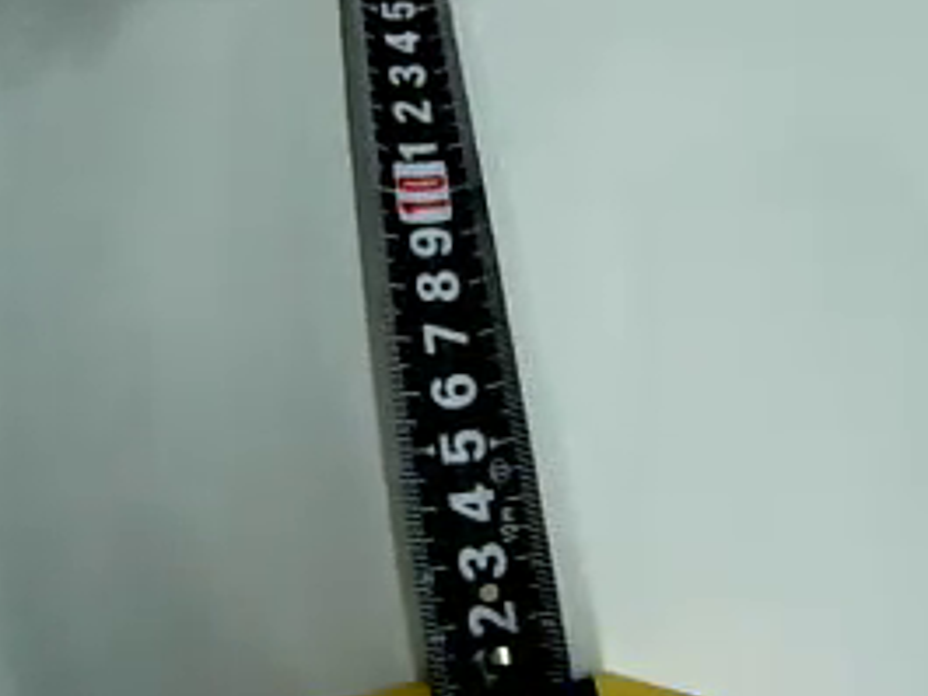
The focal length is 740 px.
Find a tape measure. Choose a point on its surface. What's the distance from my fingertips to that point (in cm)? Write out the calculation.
Where the fingertips would meet: at (531, 653), depth ~ 12.5 cm
Tape measure: at (471, 505), depth ~ 11.5 cm
Forward = object depth - fingertip depth = 11.5 - 12.5 = -1.0 cm
Right of the fingertips ~ -1.0 cm
Down from the fingertips ~ -3.1 cm
Straight-line distance = sqrt(forward**2 + right**2 + down**2) = sqrt((-1.0)**2 + (-1.0)**2 + (-3.1)**2) = 3.4 cm
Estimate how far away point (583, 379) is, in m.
0.140
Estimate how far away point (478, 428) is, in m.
0.119
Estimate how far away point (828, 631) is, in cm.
12.4
